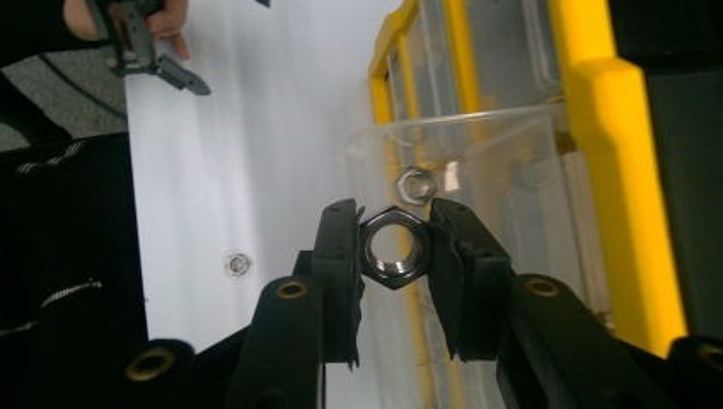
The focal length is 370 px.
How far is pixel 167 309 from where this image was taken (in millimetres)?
382

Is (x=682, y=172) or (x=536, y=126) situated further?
(x=536, y=126)

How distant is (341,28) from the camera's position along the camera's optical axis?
1.425 feet

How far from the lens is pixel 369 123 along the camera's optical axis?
17.00 inches

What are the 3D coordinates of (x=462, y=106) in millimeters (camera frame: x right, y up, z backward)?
(62, 59, -224)

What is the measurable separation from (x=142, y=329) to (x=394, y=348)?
0.293 metres

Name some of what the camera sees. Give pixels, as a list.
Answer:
- large hex nut (393,247)

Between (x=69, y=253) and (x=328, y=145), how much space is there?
0.292 m

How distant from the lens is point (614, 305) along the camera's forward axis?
130mm

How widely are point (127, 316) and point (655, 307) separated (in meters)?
0.491

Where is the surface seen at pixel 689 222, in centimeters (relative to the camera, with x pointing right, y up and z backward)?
(10.6, -0.6, -11.9)

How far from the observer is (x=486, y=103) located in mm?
211

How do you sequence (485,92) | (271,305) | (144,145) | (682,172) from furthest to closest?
1. (144,145)
2. (485,92)
3. (682,172)
4. (271,305)

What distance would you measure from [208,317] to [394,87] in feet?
0.983

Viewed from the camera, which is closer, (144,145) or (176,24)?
(176,24)

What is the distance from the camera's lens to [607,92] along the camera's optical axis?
119 millimetres

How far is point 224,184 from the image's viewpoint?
0.402m

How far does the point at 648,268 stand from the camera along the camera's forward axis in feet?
0.388
